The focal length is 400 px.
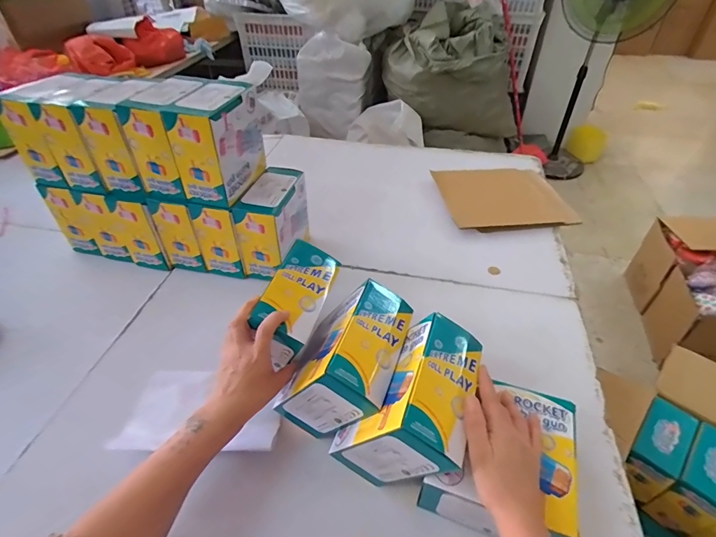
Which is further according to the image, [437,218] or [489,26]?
[489,26]

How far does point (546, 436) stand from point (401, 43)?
2.117 meters

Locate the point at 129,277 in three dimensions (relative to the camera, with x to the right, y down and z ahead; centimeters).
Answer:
(-59.4, 2.3, 102.6)

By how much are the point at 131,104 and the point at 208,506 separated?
589 mm

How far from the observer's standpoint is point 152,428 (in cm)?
55.2

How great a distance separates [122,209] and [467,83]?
5.977ft

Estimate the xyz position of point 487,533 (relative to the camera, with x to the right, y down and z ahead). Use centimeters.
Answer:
(14.9, 30.6, 45.6)

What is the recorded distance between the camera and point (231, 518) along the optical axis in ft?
1.653

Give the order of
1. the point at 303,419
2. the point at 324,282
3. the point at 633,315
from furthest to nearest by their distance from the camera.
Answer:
the point at 633,315 → the point at 324,282 → the point at 303,419

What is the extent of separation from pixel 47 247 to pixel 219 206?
1.825 ft

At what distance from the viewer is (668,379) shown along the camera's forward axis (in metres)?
0.905

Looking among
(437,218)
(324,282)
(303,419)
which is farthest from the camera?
(437,218)

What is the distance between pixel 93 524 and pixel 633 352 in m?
1.785

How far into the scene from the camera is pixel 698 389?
0.891m

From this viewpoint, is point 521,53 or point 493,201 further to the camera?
point 521,53

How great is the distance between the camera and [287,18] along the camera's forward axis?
7.786 feet

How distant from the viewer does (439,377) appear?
1.424 feet

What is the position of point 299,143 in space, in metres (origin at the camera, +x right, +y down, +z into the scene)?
(-0.184, -0.394, 1.248)

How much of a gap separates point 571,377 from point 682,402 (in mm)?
437

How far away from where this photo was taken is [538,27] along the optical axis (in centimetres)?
231.0

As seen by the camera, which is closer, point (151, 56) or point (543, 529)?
point (543, 529)

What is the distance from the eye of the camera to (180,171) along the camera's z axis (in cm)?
66.6

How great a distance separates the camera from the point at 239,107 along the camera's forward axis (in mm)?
661
